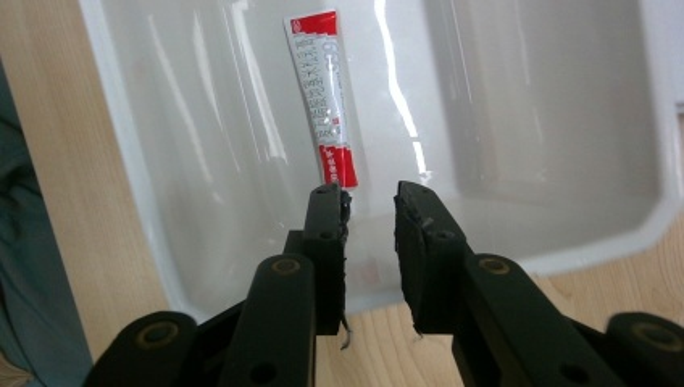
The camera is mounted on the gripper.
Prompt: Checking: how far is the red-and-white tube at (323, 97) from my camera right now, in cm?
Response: 23.2 cm

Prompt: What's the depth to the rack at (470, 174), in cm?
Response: can't see any rack

